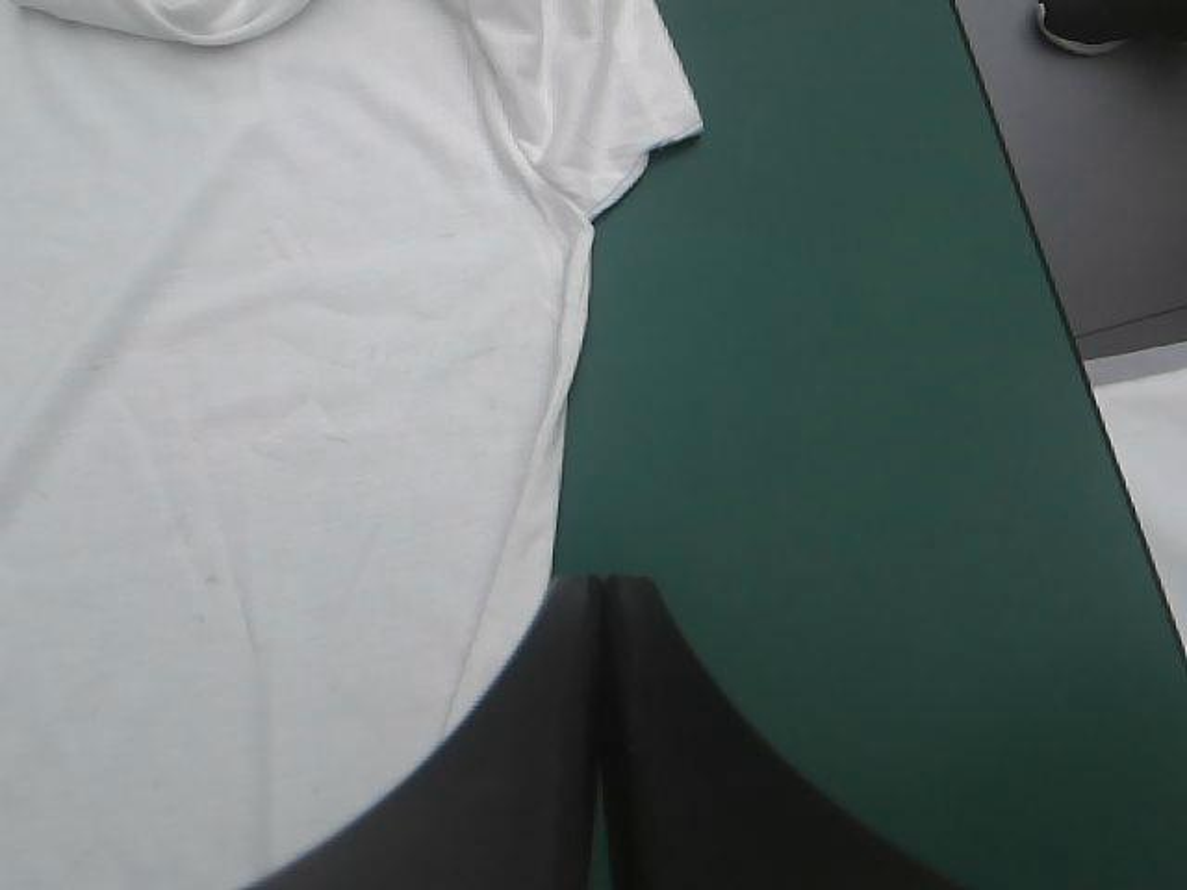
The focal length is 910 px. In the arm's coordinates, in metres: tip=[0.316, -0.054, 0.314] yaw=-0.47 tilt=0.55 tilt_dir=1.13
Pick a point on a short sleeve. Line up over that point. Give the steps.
Short sleeve: pixel (596, 93)
Where the gripper would land: (602, 599)
Gap right in the picture ≈ -0.005 m
Gap up in the picture ≈ 0.209 m
Picture right, in the arm's axes = (cos(yaw), sin(yaw)) = (cos(-0.47), sin(-0.47)) = (0.892, -0.453)
Picture up, in the arm's axes = (-sin(yaw), cos(yaw)) = (0.453, 0.892)
Move = gap right × picture right + gap up × picture up = -0.005 × (0.892, -0.453) + 0.209 × (0.453, 0.892) = (0.090, 0.189) m
Goal = tip + move = (0.316, -0.054) + (0.090, 0.189) = (0.406, 0.135) m
Distance to move = √(0.090² + 0.189²) = 0.209 m
Lined up before the move (within 0.02 m)? 0.209 ≥ 0.02, so no
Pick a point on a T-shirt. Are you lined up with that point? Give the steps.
T-shirt: pixel (293, 249)
Where the gripper would land: (602, 599)
Gap right in the picture ≈ -0.129 m
Gap up in the picture ≈ 0.139 m
Picture right, in the arm's axes = (cos(yaw), sin(yaw)) = (cos(-0.47), sin(-0.47)) = (0.892, -0.453)
Picture up, in the arm's axes = (-sin(yaw), cos(yaw)) = (0.453, 0.892)
Move = gap right × picture right + gap up × picture up = -0.129 × (0.892, -0.453) + 0.139 × (0.453, 0.892) = (-0.052, 0.182) m
Goal = tip + move = (0.316, -0.054) + (-0.052, 0.182) = (0.264, 0.128) m
Distance to move = √((-0.052)² + 0.182²) = 0.189 m
Lined up (within 0.02 m)? 0.189 ≥ 0.02, so no
